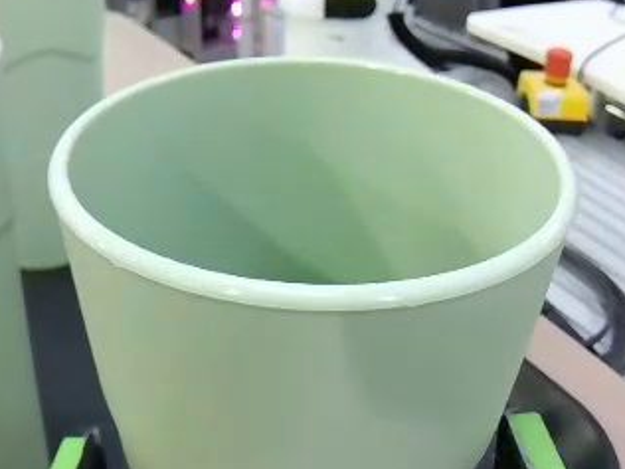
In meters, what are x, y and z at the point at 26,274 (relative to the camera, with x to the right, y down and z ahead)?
(-0.143, 0.021, 0.341)

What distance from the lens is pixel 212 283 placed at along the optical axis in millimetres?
84

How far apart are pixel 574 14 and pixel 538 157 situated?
3.677 ft

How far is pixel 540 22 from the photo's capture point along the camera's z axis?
105.9 cm

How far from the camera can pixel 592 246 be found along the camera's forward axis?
66.2 cm

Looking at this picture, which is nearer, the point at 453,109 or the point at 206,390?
the point at 206,390

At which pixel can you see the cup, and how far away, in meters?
[309,315], 0.084 meters

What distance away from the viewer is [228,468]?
10.3cm

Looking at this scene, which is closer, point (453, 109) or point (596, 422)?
point (453, 109)

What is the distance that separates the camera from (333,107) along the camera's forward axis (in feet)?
0.503

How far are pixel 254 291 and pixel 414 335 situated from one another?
2.1 cm

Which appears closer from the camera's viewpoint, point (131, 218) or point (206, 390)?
point (206, 390)

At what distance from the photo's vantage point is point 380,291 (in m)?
0.086

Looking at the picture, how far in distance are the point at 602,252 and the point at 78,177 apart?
0.626m

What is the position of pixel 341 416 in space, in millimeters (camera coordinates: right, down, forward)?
(4, 25, 96)

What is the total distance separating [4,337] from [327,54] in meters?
0.600

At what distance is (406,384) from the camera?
0.094 m

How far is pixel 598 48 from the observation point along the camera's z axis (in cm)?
94.9
